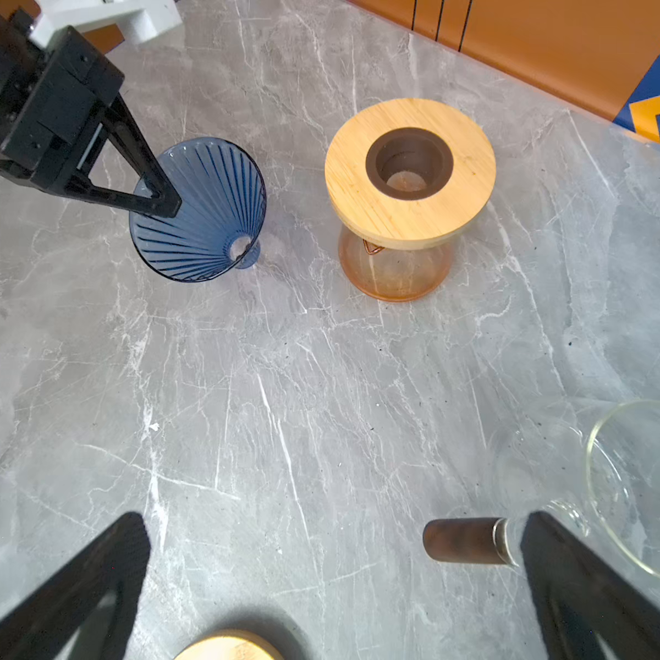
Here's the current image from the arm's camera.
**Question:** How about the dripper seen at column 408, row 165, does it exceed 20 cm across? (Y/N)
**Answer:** N

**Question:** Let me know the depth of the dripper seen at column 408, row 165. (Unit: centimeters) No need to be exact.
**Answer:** Its depth is about 28 cm.

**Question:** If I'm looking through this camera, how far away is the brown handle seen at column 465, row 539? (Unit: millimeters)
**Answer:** Depth: 203 mm.

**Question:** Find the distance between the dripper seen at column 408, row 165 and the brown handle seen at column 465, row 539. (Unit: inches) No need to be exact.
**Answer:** It comes to 9 in.

